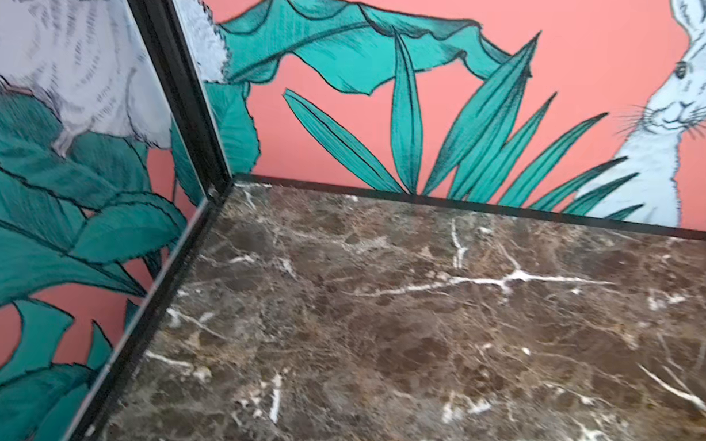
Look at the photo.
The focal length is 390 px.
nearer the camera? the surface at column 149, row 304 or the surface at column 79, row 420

The surface at column 79, row 420.

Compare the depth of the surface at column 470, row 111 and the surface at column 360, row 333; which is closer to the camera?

The surface at column 360, row 333.

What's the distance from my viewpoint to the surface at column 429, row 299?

0.391 meters.

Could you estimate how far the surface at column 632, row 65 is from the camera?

0.373 meters.

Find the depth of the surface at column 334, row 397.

0.327 meters.

